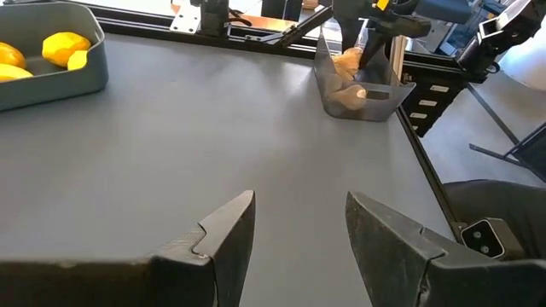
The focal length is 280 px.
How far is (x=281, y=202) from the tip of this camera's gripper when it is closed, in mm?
252

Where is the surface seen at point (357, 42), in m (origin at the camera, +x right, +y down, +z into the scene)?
(0.142, -0.201, 0.479)

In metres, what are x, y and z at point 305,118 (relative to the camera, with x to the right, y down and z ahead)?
(0.052, -0.068, 0.478)

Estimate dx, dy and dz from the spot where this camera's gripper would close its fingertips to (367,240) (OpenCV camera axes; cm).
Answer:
(1.8, 0.7, -2.4)

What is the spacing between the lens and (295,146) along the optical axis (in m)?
0.43

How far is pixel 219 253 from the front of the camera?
63mm

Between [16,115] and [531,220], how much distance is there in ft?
2.73

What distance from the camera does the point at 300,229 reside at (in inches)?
13.28

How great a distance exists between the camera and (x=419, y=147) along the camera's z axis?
476mm

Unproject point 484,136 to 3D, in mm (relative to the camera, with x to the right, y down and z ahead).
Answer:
(1506, -154, 1975)

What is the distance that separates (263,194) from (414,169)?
0.25m

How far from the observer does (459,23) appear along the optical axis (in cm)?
232.8

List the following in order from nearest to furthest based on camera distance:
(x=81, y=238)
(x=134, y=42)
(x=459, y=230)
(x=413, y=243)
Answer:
(x=413, y=243) < (x=81, y=238) < (x=459, y=230) < (x=134, y=42)

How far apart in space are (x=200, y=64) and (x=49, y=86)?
239mm

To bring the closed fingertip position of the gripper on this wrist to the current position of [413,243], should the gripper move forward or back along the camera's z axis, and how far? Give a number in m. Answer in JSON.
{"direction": "back", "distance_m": 0.044}

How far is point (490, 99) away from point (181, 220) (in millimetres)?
2910

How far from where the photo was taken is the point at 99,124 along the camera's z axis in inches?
15.30

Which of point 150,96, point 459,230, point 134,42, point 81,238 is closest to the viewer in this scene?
point 81,238

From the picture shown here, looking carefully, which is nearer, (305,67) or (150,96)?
(150,96)

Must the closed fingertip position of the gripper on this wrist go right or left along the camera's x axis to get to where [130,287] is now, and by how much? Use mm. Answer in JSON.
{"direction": "left", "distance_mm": 29}

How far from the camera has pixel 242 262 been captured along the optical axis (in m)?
0.09

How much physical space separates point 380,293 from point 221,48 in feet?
1.92

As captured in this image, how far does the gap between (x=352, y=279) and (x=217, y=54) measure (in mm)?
476

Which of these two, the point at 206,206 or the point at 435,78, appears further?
the point at 435,78

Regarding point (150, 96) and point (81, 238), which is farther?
point (150, 96)

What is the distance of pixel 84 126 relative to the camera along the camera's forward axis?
0.38m

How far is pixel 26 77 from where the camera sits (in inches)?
13.82
